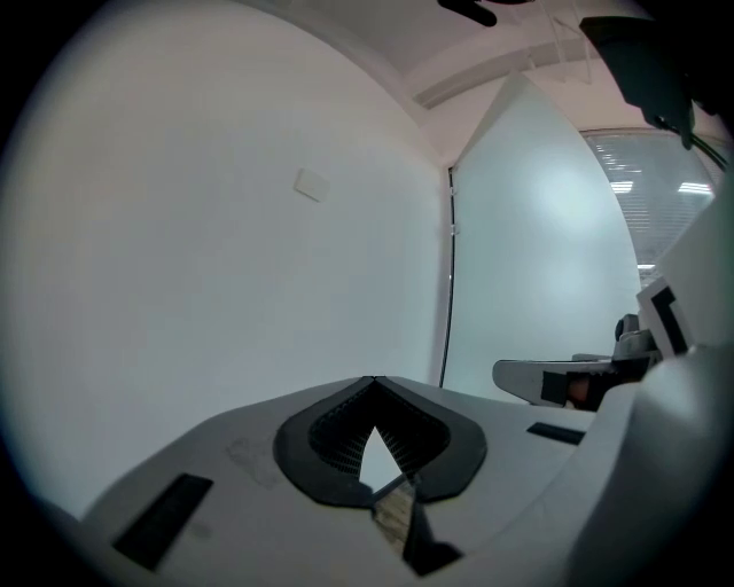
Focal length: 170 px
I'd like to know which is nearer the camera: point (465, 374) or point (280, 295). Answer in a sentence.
Point (280, 295) is closer to the camera.
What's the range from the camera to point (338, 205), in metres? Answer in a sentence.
I'd say 0.545 m.
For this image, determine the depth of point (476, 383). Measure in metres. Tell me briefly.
Depth: 0.761 m.
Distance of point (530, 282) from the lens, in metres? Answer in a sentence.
That's 0.665 m.
